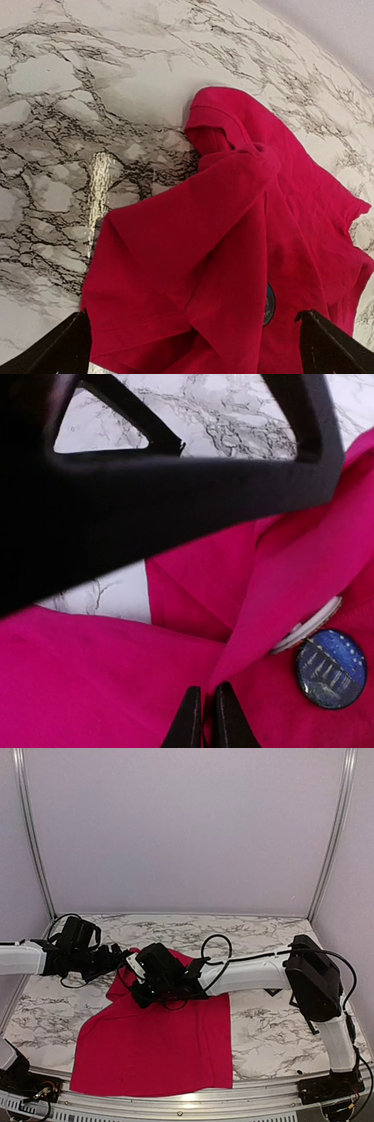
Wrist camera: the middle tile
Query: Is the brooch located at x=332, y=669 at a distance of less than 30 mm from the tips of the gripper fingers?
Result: No
